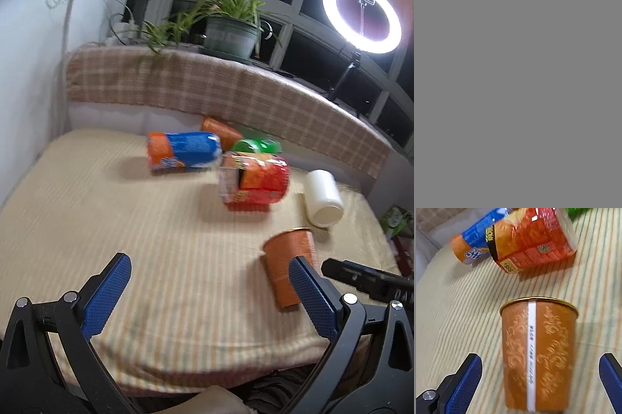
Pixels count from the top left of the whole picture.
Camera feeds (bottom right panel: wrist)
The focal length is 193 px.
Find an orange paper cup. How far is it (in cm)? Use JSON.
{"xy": [539, 354], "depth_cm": 13.1}
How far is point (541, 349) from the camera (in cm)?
13.2
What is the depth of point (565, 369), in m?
0.135
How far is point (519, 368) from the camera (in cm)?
13.1
